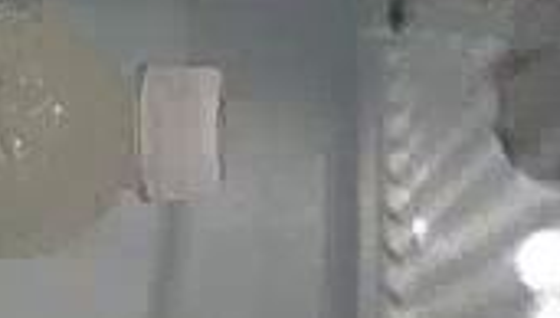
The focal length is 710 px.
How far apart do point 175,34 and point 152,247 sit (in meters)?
0.107

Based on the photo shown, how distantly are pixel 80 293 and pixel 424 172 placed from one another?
16.0 centimetres

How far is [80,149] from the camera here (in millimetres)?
150

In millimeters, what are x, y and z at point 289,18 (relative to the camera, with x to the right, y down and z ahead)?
(4, -71, 359)

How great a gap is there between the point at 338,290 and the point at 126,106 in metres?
0.199

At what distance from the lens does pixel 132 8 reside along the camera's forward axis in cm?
35.1

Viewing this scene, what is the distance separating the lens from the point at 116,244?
32.6 cm

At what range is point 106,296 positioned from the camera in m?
0.318

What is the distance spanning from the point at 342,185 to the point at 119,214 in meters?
0.107

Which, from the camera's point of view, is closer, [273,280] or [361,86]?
[273,280]

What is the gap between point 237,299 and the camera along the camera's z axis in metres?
0.325

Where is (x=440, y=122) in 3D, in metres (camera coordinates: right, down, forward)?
(0.063, -0.015, 0.289)

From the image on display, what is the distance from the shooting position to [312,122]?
1.155 ft

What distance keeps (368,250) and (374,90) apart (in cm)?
7.8

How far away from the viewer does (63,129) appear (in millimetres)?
147

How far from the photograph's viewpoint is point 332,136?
0.352m

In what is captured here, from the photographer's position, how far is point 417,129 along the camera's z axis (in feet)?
0.997

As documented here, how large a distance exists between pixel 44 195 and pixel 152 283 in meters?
0.185

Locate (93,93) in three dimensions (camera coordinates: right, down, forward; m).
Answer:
(-0.041, -0.014, 0.152)

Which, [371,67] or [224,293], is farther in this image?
[371,67]
